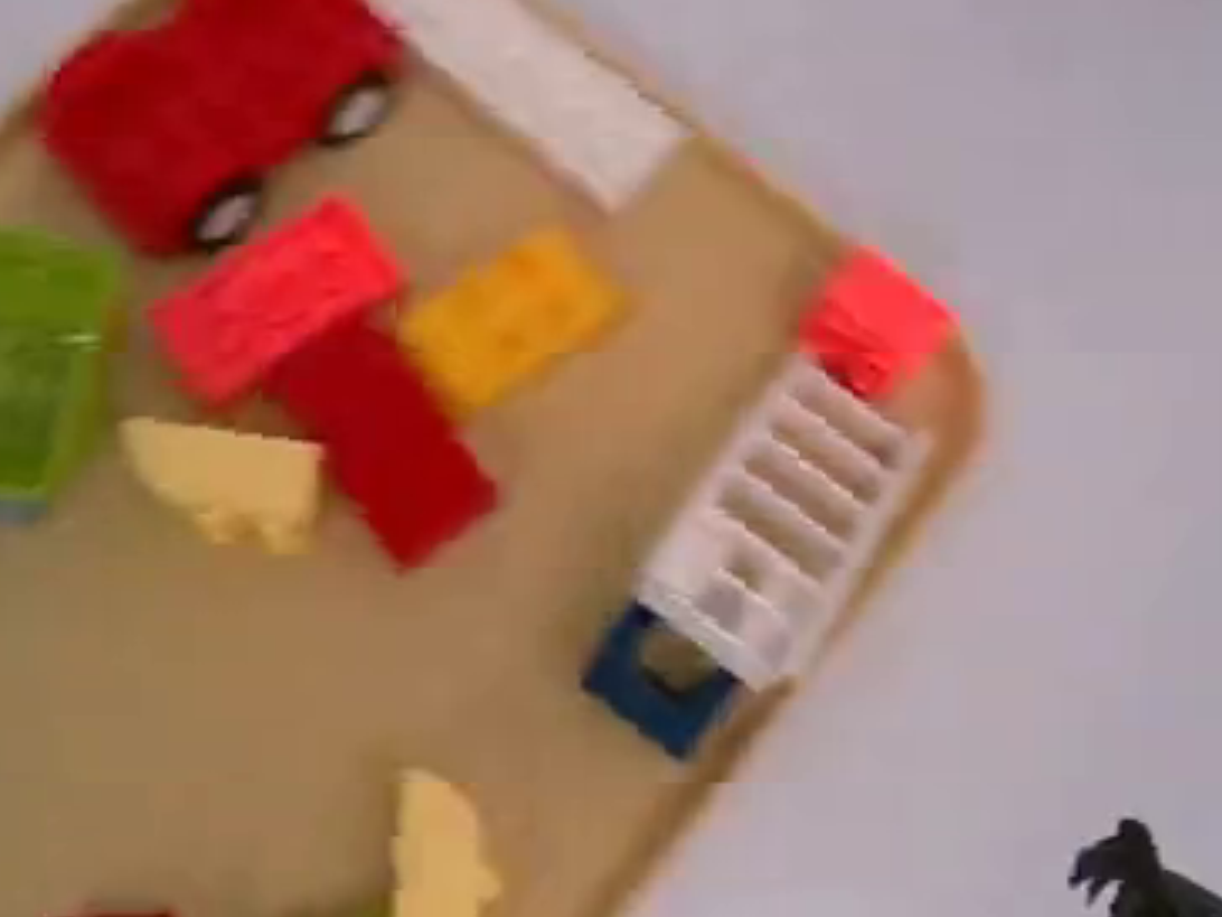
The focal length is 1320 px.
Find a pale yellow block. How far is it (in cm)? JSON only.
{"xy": [246, 485], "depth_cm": 32.1}
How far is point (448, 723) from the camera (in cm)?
34.1
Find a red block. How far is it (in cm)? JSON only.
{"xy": [350, 391], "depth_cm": 34.1}
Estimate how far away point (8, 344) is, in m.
0.337
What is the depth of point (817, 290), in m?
0.377
